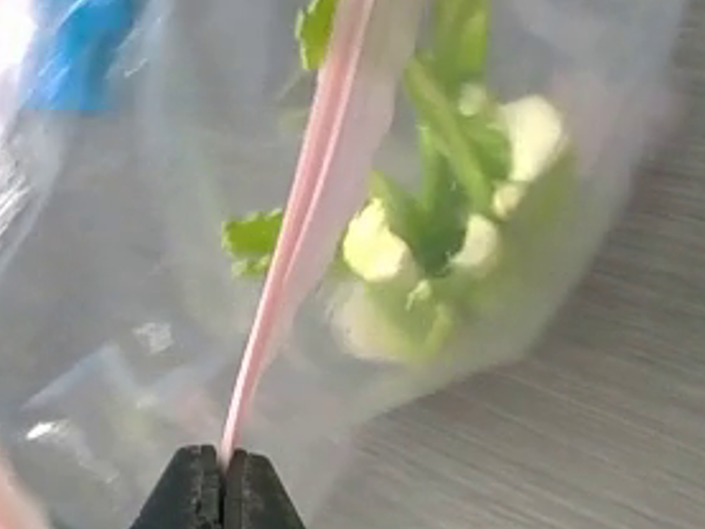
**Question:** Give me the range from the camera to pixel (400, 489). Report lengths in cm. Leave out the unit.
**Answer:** 44.2

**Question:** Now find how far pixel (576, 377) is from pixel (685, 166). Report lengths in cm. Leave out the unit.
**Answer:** 9.2

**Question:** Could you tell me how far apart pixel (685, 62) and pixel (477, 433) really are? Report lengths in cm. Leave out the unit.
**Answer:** 17.1

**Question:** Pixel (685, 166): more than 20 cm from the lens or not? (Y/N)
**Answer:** Y

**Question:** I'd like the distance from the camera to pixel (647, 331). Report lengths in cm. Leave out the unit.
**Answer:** 39.9

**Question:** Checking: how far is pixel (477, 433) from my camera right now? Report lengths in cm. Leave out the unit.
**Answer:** 42.8

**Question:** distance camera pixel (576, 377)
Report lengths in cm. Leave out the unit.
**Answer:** 41.0

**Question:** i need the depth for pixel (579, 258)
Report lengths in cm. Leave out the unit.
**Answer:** 41.9

